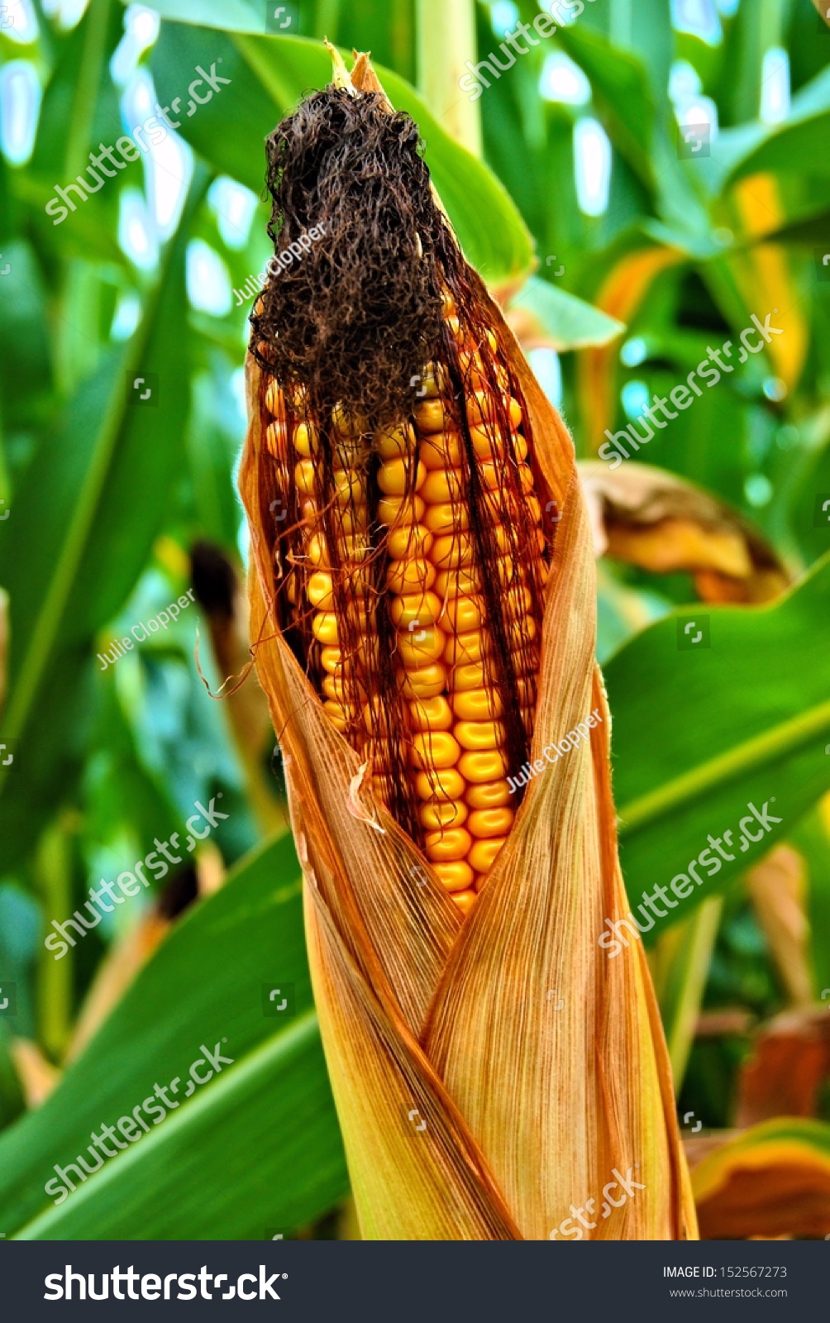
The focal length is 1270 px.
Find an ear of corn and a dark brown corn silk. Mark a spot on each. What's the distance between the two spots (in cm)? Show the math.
Ear of corn: at (423, 795), depth ≈ 21.2 cm
Dark brown corn silk: at (357, 398), depth ≈ 19.7 cm
Gap in the image plane ≈ 6.4 cm
Depth gap = 21.2 - 19.7 = 1.5 cm
Straight-line distance = √(gap in the image plane² + depth gap²) = √(6.4² + 1.5²) = 6.6 cm
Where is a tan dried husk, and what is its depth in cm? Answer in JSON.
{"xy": [490, 976], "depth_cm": 21.5}
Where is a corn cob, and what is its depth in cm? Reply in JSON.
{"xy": [417, 572], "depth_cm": 20.5}
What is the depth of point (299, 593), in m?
0.215
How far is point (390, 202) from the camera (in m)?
0.202
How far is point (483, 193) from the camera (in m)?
0.265
